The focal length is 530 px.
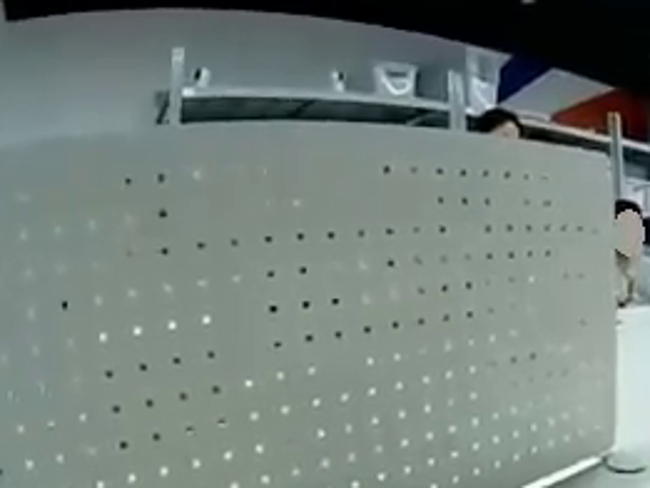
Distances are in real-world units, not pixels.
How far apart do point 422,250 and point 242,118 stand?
2473 mm

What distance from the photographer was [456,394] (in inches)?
17.79

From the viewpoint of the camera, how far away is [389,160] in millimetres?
436

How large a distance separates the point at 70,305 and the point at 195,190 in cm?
11.8

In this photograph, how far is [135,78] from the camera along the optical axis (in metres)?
2.792

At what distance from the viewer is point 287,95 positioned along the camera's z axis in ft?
8.284

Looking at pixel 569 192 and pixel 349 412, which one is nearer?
pixel 349 412

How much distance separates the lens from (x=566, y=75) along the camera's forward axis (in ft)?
13.608

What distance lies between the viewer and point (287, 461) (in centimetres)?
39.0

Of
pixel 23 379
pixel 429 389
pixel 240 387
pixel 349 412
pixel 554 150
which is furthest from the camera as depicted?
pixel 554 150

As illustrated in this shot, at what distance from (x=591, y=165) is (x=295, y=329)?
14.69 inches

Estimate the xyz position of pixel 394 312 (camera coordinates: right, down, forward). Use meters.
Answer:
(0.058, 0.057, 0.432)

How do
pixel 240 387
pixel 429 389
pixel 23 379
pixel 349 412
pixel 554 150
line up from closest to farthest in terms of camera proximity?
pixel 23 379 → pixel 240 387 → pixel 349 412 → pixel 429 389 → pixel 554 150

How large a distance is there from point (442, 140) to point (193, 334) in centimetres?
26.3

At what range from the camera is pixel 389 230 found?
436mm

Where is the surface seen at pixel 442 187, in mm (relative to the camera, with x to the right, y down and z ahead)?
(100, -50, 454)

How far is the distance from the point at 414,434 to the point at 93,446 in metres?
0.271

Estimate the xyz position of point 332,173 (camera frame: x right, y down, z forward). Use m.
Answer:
(0.004, -0.056, 0.416)

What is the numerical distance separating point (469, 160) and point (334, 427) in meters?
0.261

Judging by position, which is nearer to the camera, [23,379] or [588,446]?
[23,379]

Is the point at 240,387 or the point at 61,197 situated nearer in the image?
the point at 61,197

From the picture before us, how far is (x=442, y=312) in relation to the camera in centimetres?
44.9

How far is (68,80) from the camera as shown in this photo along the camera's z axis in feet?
8.658
